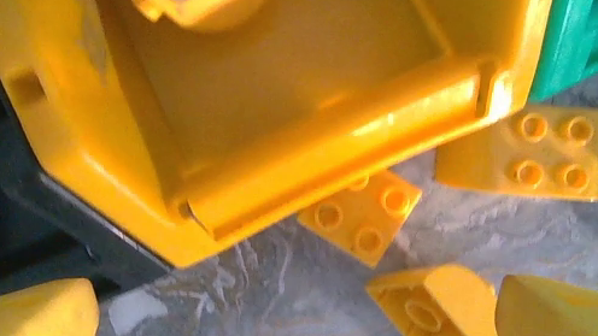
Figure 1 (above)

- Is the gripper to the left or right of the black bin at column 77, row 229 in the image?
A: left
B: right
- B: right
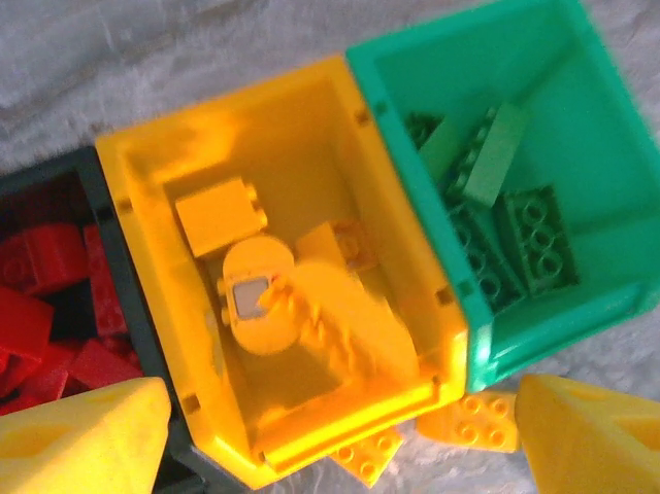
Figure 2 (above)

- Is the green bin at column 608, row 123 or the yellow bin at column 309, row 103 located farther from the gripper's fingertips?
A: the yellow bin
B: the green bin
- B: the green bin
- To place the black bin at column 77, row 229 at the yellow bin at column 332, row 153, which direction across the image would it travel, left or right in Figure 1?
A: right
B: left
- A: right
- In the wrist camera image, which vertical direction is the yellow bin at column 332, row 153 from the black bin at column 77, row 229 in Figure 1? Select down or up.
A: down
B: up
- B: up
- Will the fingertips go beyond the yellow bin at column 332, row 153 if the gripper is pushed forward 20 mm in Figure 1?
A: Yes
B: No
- B: No
